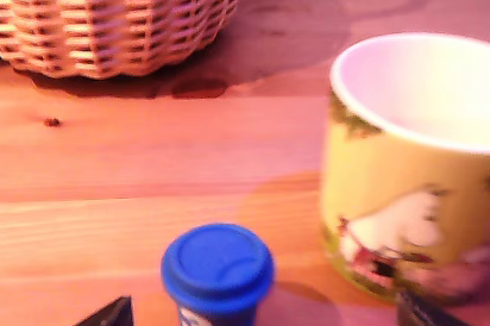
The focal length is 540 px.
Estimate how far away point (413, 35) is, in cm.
21.4
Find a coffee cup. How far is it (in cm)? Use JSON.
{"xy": [438, 170], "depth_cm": 16.3}
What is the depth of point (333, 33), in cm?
41.4
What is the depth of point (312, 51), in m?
0.386
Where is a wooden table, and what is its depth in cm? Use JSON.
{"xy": [35, 211], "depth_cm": 24.5}
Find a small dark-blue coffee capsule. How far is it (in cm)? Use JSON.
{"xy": [215, 290], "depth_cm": 15.6}
